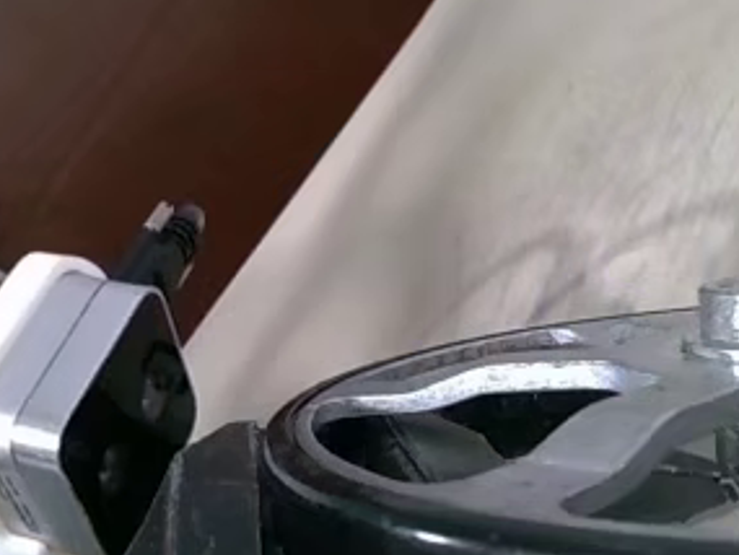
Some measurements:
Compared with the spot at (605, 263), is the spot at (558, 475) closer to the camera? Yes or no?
Yes
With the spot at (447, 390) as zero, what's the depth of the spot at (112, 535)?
Just about 59 mm.
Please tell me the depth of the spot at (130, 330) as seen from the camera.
I'd say 155 mm.
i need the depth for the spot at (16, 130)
Estimated at 1287 mm.
